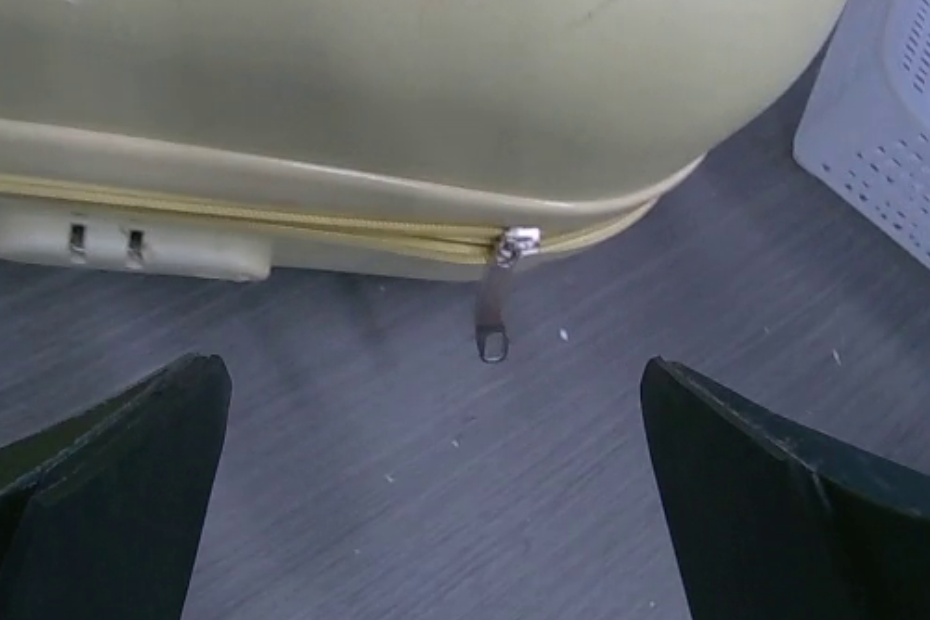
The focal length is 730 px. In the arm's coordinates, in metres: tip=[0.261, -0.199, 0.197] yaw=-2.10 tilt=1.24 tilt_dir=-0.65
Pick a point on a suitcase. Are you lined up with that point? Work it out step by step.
Suitcase: at (208, 56)
Where the gripper would land if lowered straight down: (297, 460)
Gap right in the picture ≈ -0.051 m
Gap up in the picture ≈ 0.064 m
Picture right, in the arm's axes = (cos(yaw), sin(yaw)) = (cos(-2.10), sin(-2.10)) = (-0.505, -0.863)
Picture up, in the arm's axes = (-sin(yaw), cos(yaw)) = (0.863, -0.505)
Move = gap right * picture right + gap up * picture up = -0.051 * (-0.505, -0.863) + 0.064 * (0.863, -0.505) = (0.081, 0.012) m
New position = tip + move = (0.261, -0.199) + (0.081, 0.012) = (0.342, -0.187) m
Length of the move = sqrt(0.081^2 + 0.012^2) = 0.082 m
Lined up (within 0.02 m)? 0.082 >= 0.02, so no
